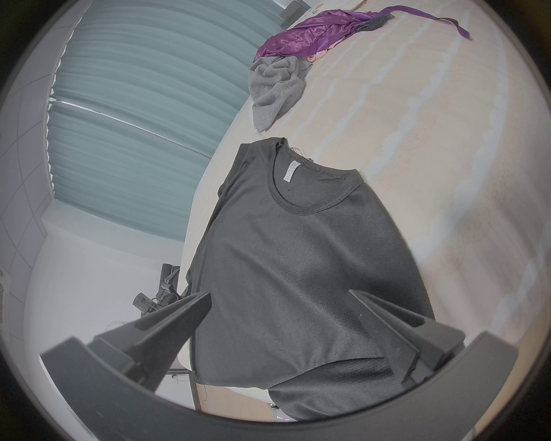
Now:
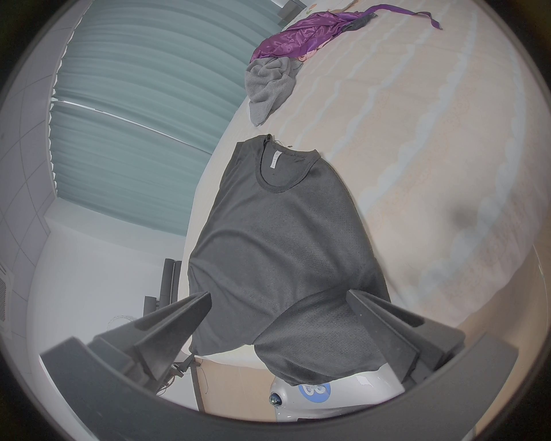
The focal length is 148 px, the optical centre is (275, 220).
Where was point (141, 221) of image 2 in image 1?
[139, 225]
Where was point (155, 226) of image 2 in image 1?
[152, 230]
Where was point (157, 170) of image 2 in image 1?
[154, 174]
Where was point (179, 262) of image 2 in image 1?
[177, 267]
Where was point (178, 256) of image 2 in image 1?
[176, 262]
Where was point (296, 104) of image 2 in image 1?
[309, 109]
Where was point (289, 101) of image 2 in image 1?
[299, 105]
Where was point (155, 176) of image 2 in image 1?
[153, 180]
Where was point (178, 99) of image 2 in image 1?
[176, 101]
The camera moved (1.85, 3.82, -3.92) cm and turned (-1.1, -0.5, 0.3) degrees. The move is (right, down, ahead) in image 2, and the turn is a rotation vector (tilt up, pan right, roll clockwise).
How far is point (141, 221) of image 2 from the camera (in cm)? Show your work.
In image 1: (139, 225)
Lens distortion: too large to triangulate
Depth ≈ 189.8 cm
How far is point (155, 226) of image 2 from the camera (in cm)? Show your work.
In image 1: (152, 230)
Lens distortion: too large to triangulate
Depth ≈ 206.9 cm
